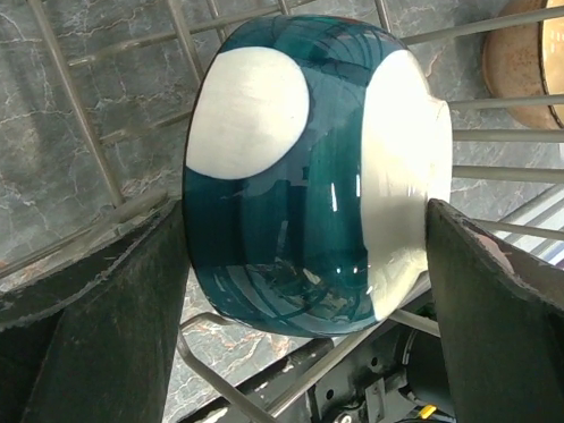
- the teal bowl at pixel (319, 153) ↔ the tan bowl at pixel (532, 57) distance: 28 cm
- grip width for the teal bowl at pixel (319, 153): 8 cm
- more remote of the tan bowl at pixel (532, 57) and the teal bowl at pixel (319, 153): the tan bowl
